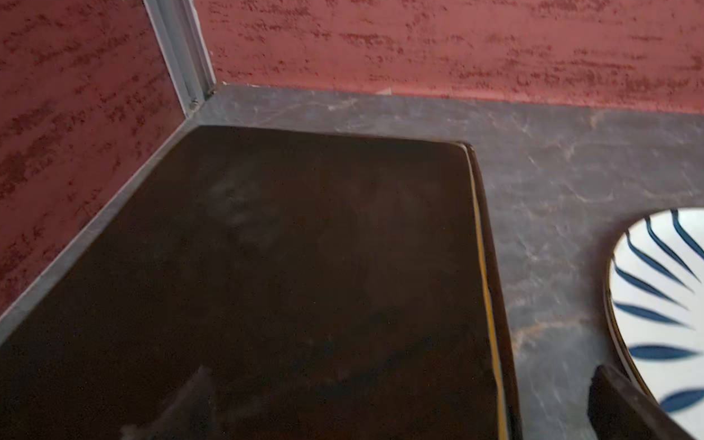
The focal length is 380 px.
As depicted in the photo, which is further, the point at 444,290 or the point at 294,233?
the point at 294,233

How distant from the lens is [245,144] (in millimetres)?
275

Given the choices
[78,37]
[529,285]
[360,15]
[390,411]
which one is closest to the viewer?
[390,411]

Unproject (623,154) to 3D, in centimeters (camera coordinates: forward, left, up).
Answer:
(32.3, -25.7, 5.8)

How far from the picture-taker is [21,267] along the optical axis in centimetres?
33.2

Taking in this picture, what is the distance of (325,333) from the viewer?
17.8cm

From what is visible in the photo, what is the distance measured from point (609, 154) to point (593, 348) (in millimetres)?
198

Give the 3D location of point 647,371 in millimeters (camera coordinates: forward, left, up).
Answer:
(192, -157, -75)

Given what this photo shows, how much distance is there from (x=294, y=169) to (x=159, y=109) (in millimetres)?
282

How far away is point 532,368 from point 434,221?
3.66 inches

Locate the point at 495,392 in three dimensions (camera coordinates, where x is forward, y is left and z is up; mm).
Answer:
(149, -57, -62)

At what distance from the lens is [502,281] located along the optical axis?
0.811 ft

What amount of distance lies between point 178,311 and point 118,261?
48mm

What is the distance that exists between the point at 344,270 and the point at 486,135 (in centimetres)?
23.4

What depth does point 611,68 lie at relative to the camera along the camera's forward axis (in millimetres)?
373

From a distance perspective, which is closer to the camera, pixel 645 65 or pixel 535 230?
pixel 535 230

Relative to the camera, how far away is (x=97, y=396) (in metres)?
0.168

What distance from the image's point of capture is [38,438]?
0.520 feet

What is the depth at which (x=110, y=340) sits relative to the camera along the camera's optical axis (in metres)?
0.184

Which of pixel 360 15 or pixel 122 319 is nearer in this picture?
pixel 122 319

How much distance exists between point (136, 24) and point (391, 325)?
40.3 centimetres

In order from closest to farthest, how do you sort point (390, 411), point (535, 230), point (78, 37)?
point (390, 411) → point (535, 230) → point (78, 37)

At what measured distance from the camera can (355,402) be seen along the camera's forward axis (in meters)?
0.156
